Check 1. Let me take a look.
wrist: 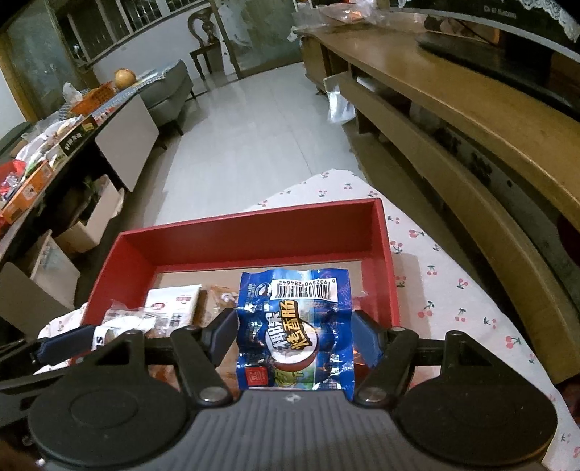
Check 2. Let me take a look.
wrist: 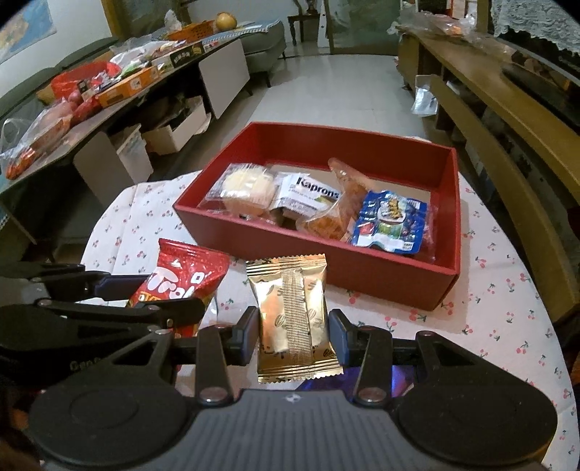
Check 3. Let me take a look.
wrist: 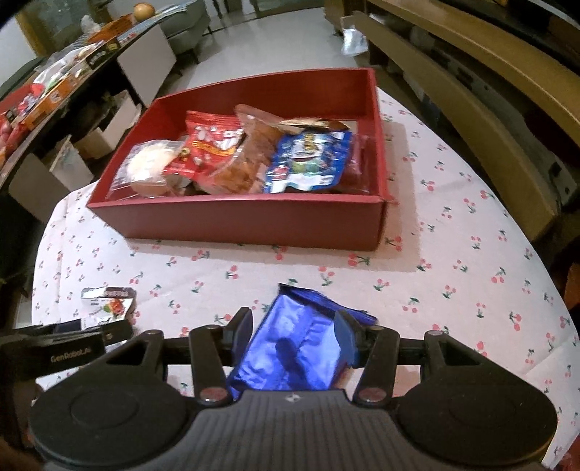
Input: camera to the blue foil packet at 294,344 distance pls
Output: 7.3 in or so.
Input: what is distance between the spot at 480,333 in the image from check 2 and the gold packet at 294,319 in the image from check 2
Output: The distance is about 7.9 in.
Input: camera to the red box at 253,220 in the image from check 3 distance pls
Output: Somewhere near 7.9 in.
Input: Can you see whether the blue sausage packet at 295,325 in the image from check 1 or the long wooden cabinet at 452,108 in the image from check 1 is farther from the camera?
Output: The more distant is the long wooden cabinet.
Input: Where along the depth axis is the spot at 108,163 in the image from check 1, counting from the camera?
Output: Around 30.3 in.
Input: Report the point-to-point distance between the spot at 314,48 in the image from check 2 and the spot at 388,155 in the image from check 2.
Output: The distance is about 109.3 in.
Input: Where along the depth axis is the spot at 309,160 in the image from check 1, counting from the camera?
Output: The depth is 35.4 in.
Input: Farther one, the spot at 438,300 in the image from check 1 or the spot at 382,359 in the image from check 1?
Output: That's the spot at 438,300 in the image from check 1.
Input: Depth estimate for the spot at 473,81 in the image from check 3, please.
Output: About 9.9 in.
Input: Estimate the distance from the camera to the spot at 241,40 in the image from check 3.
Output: The spot at 241,40 in the image from check 3 sits about 53.9 in away.
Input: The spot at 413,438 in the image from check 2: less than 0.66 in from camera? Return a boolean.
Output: false
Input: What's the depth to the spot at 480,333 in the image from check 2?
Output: It's roughly 8.3 in from the lens.
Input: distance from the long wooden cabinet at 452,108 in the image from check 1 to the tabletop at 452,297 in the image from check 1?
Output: I get 7.0 in.
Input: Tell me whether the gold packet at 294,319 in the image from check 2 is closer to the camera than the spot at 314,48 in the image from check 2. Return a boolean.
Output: true
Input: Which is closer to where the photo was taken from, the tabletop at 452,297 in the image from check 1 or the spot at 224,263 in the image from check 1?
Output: The tabletop at 452,297 in the image from check 1 is closer to the camera.
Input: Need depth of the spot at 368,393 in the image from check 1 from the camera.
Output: Roughly 2.3 in.
